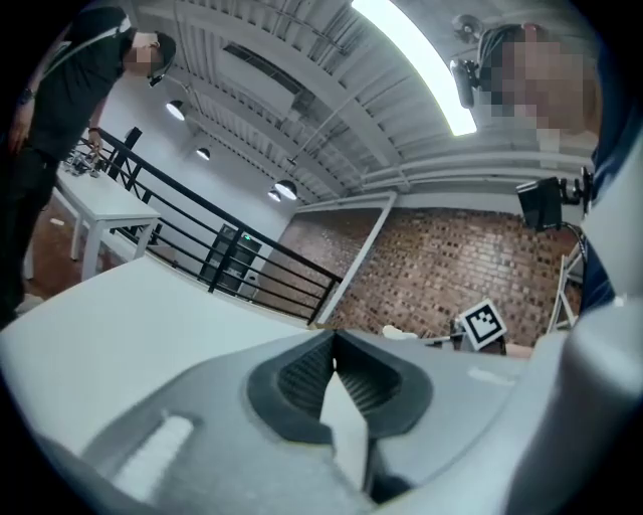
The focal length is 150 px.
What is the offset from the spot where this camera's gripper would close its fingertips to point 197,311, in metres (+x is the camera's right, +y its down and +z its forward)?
(-0.362, 0.100, 0.223)

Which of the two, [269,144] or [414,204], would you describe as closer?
[414,204]

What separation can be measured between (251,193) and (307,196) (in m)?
1.74

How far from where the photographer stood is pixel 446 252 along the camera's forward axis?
1362mm

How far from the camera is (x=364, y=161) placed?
244.8 cm

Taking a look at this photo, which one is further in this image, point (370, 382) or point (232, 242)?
point (232, 242)

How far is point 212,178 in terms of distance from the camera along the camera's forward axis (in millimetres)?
3475

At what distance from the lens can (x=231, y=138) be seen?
9.837ft

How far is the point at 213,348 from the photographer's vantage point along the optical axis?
0.27 metres

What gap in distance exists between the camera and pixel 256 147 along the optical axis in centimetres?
334.9

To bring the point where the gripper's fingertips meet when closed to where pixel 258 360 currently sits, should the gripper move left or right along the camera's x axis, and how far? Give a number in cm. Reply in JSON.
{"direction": "left", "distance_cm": 4.0}

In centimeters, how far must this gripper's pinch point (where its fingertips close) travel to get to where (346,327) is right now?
187.2

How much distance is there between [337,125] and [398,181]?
1.30 m

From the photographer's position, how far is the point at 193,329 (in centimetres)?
27.4

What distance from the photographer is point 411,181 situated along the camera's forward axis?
6.537 ft

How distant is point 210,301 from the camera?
406mm

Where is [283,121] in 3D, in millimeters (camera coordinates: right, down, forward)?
(-771, -2503, 2216)

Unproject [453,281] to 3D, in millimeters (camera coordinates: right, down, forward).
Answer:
(1230, 243, 1193)

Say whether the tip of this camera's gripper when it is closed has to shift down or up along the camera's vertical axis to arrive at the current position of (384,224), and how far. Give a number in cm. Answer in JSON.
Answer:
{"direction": "up", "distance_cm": 52.3}

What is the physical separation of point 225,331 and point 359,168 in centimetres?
303.9

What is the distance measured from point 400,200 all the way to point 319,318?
2.17 m

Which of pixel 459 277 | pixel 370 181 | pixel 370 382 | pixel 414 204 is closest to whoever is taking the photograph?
pixel 370 382

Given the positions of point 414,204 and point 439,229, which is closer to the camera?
point 439,229

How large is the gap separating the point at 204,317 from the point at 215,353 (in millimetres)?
123

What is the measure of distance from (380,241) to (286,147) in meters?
2.63

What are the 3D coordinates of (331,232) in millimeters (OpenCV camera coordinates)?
(120, -489, 3176)

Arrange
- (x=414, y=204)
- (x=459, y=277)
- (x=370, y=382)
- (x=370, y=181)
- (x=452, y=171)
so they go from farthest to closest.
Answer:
(x=370, y=181)
(x=414, y=204)
(x=452, y=171)
(x=459, y=277)
(x=370, y=382)
